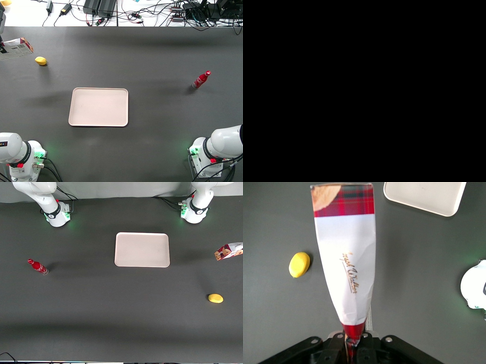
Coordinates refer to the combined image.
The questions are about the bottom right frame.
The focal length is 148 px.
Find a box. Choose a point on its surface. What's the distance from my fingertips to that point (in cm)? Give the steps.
Where the fingertips would meet: pixel (354, 322), depth ≈ 16.3 cm
Box: pixel (346, 258), depth ≈ 10.0 cm
Ahead = object depth - fingertip depth = 10.0 - 16.3 = -6.3 cm
Right of the fingertips ≈ -0.1 cm
Down from the fingertips ≈ -6.4 cm
Total distance = √(ahead² + right² + down²) = √((-6.3)² + (-0.1)² + (-6.4)²) = 9.0 cm
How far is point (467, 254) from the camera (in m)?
0.534
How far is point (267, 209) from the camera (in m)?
0.449
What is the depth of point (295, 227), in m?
0.465
